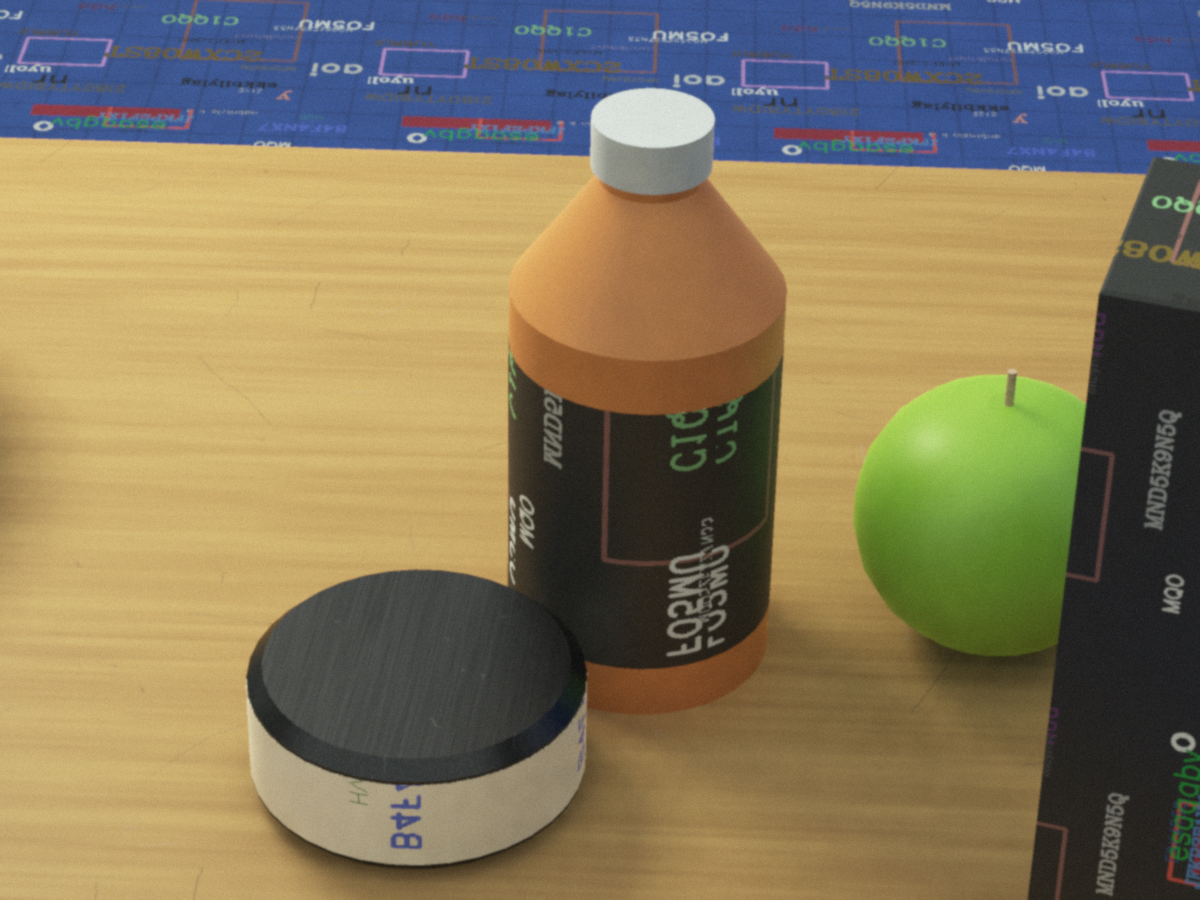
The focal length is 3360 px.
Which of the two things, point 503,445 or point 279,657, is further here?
point 503,445

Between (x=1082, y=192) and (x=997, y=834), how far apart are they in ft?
1.08

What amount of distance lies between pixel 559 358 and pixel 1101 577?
18.0 cm

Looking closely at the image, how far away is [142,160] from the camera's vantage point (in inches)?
43.89

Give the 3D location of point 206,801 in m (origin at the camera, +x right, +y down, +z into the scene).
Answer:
(-0.099, 0.088, 0.844)

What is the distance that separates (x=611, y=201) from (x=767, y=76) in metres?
2.36

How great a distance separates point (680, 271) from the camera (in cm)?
81.6

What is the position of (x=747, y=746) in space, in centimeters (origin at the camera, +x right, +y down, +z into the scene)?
(3.8, 7.6, 86.6)

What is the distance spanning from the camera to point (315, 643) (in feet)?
2.76

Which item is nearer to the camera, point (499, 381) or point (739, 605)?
point (739, 605)

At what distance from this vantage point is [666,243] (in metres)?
0.81

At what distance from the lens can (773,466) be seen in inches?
33.90

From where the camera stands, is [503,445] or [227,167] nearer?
[503,445]

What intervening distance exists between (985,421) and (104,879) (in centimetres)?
25.2

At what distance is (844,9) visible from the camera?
327.5cm

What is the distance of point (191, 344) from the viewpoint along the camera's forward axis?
102.1 cm

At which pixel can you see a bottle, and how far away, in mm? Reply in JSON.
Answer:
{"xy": [647, 415], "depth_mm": 823}

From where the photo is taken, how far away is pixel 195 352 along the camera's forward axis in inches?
40.05
